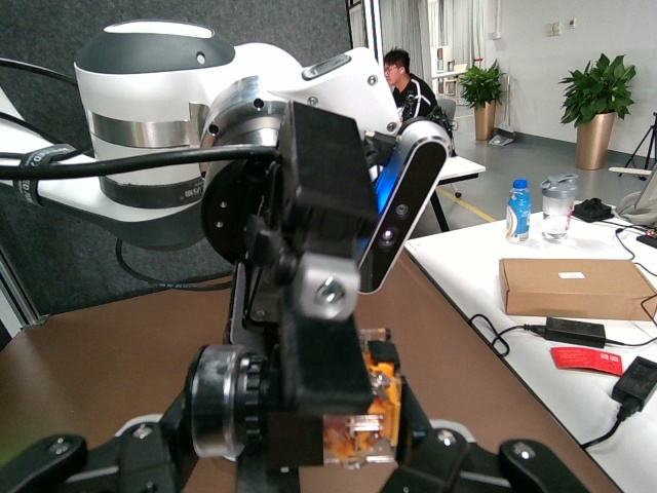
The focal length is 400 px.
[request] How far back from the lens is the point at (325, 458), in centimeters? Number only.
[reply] 12.4
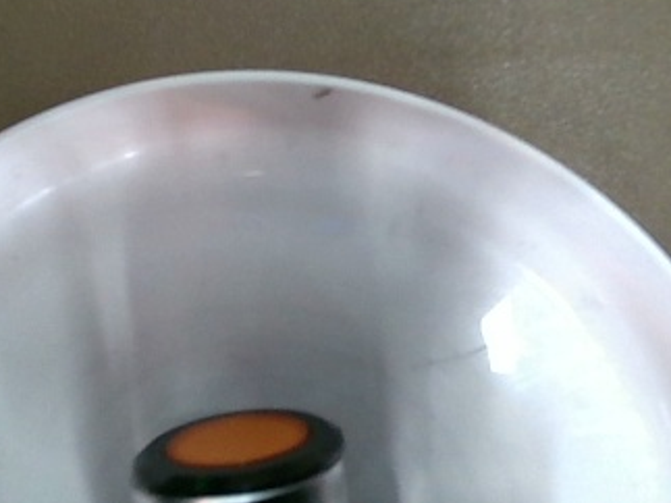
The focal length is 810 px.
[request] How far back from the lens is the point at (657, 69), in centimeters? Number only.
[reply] 14.7
